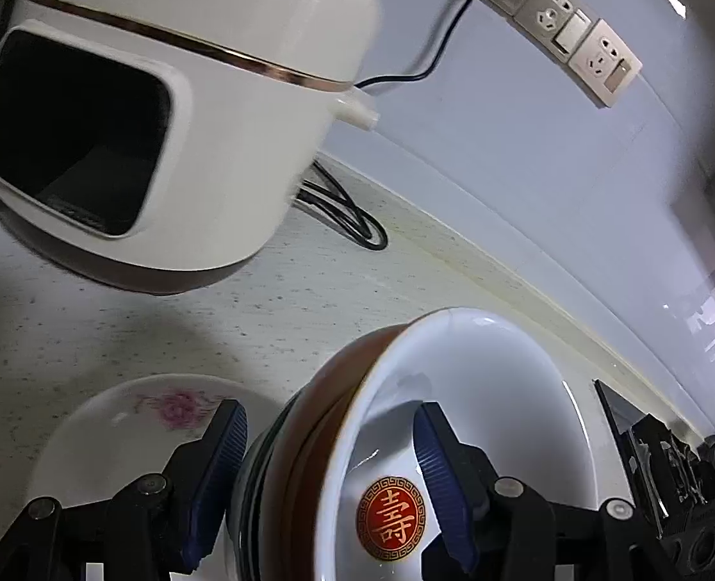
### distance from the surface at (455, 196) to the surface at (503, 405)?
about 37.6 cm

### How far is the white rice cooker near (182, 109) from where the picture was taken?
about 13.2 cm

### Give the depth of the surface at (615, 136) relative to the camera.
about 40.8 cm

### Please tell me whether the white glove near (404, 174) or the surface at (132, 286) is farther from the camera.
I don't see a white glove.

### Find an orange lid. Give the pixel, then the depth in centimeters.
I can't find the orange lid in this picture.

